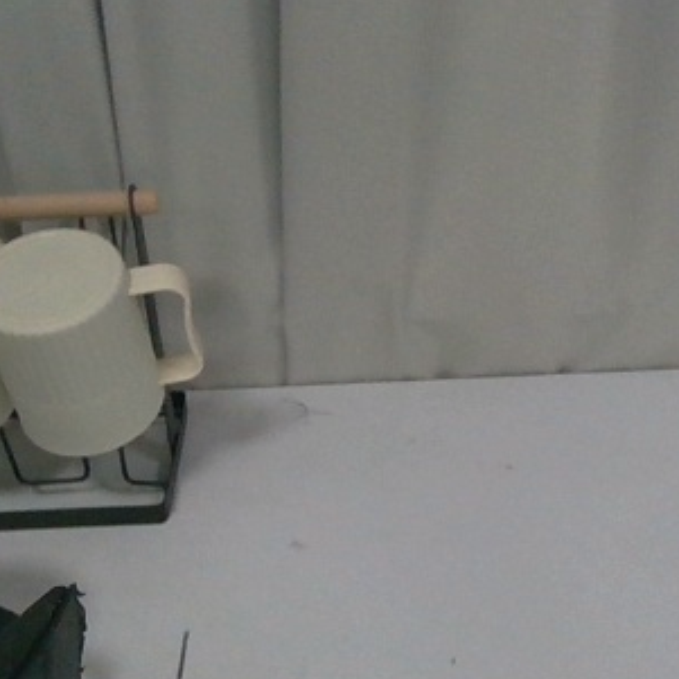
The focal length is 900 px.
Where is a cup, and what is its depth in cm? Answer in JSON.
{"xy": [59, 321], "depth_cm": 41.7}
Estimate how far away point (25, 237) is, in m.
0.446
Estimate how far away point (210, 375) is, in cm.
62.8
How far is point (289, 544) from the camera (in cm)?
49.8
